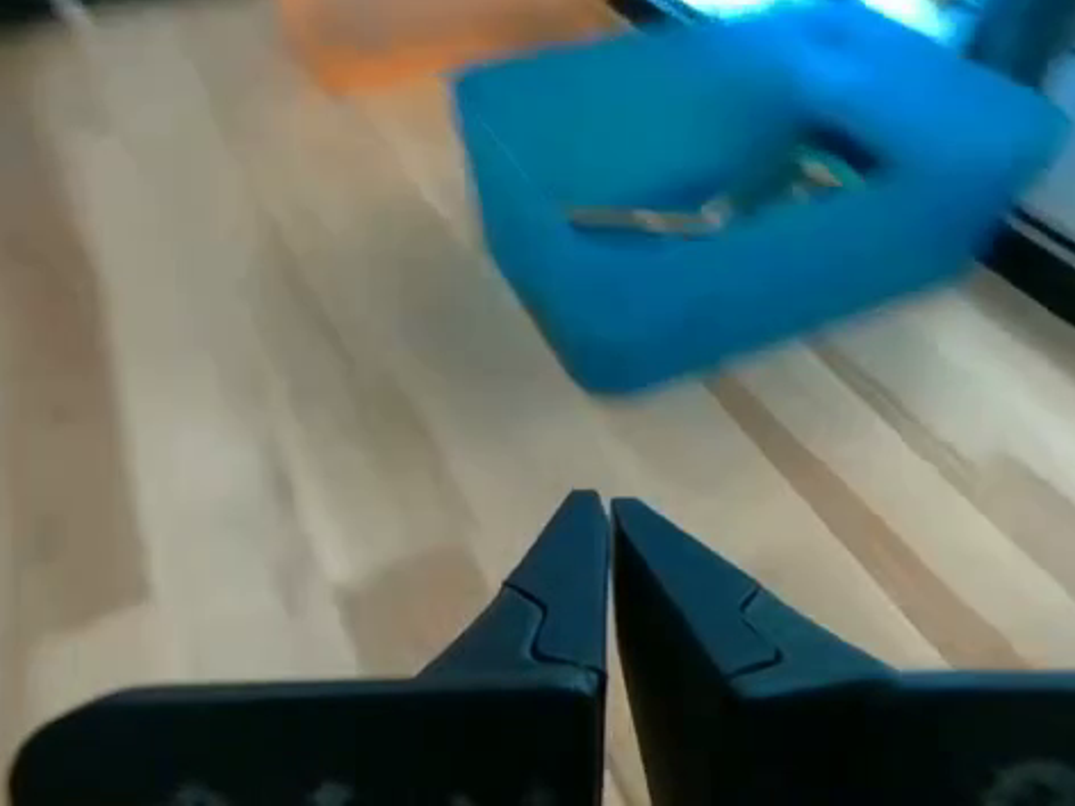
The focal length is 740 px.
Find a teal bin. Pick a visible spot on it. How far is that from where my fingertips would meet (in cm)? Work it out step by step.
Where the fingertips would meet: at (623, 523), depth ≈ 10.9 cm
Teal bin: at (636, 121), depth ≈ 30.4 cm
Forward = object depth − fingertip depth = 30.4 − 10.9 = 19.5 cm
Right of the fingertips ≈ 2.4 cm
Down from the fingertips ≈ -13.2 cm
Total distance = √(forward² + right² + down²) = √(19.5² + 2.4² + (-13.2)²) = 23.7 cm
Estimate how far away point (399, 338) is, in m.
0.268
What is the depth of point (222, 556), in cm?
20.7
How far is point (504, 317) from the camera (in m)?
0.276
